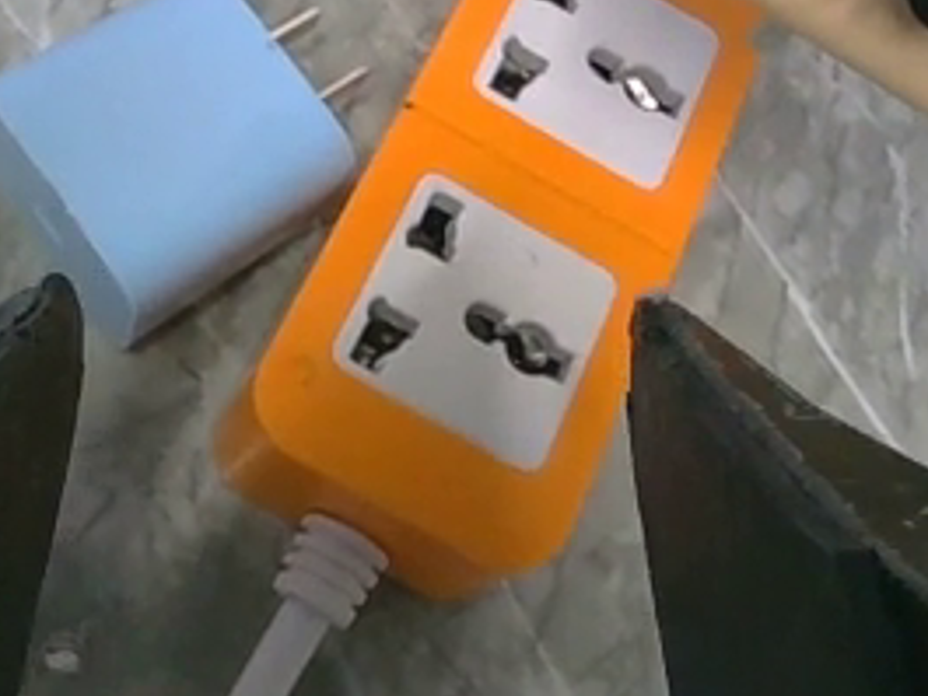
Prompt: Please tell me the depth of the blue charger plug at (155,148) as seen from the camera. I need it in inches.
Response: Approximately 7.7 in.

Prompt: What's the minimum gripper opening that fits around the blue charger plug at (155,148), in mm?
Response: About 45 mm.

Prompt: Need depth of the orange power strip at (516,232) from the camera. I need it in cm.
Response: Estimated at 20.3 cm.

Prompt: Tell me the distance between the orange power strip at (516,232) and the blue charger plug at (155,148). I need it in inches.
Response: Estimated: 2.1 in.

